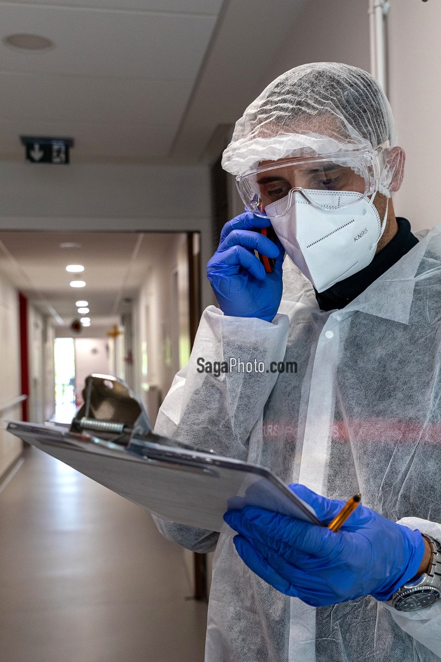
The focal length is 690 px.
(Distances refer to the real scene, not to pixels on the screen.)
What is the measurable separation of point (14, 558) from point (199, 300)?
242 centimetres

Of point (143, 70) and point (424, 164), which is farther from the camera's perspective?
point (143, 70)

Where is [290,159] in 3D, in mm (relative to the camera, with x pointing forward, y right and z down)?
(1047, 105, -258)

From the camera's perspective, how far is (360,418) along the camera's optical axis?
98cm

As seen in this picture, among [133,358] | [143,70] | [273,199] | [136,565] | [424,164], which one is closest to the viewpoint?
[273,199]

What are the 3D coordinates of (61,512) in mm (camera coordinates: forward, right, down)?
(6345, -1467, 1684)

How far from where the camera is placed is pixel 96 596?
4.07 meters

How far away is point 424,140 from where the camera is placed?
1474 mm

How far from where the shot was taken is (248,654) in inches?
41.4

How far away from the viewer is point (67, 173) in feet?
12.4

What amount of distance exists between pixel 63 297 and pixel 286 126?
9752mm

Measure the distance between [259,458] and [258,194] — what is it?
1.41 ft

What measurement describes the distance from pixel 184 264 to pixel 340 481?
344cm

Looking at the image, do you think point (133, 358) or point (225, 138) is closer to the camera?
point (225, 138)

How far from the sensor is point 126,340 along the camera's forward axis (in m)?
12.4

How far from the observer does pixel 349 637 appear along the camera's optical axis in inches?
36.1

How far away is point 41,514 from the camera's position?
20.6 feet

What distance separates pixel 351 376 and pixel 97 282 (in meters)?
7.93

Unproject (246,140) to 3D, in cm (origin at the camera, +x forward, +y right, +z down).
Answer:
(108, 4, -29)

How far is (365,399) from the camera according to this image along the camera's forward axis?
988 mm

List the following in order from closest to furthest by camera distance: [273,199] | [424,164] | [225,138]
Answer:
[273,199] < [424,164] < [225,138]

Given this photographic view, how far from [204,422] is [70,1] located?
1601mm

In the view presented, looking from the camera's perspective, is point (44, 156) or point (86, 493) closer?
point (44, 156)
